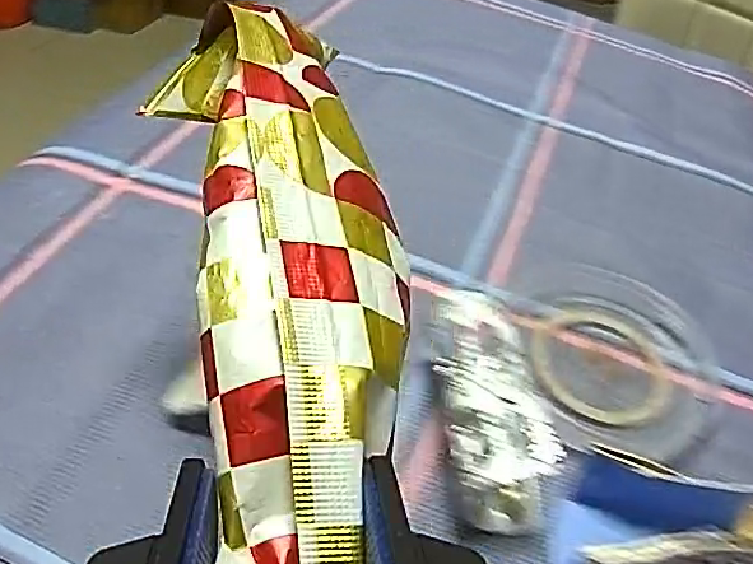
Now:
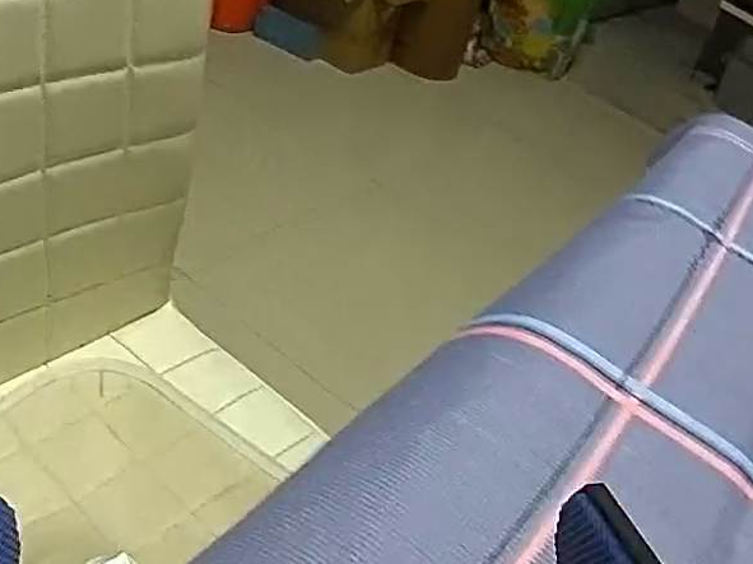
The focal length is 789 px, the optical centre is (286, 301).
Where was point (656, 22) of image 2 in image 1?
out of view
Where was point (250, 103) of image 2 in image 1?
[37, 88]
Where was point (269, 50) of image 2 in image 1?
[48, 33]
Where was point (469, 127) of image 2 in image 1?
hidden
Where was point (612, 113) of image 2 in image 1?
hidden
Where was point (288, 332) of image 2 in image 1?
hidden
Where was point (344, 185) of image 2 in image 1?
hidden
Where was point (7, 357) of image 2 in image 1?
out of view
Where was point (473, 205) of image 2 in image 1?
hidden
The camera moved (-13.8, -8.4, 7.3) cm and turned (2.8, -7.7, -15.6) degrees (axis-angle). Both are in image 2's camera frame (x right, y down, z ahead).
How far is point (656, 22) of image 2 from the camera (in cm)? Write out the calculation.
Same point in image 1: out of view, so can't triangulate
Depth by eye ~ 351.9 cm
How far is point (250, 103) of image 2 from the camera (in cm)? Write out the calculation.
Same point in image 1: (37, 88)
Lens distortion: too large to triangulate
Depth by eye ~ 198.5 cm
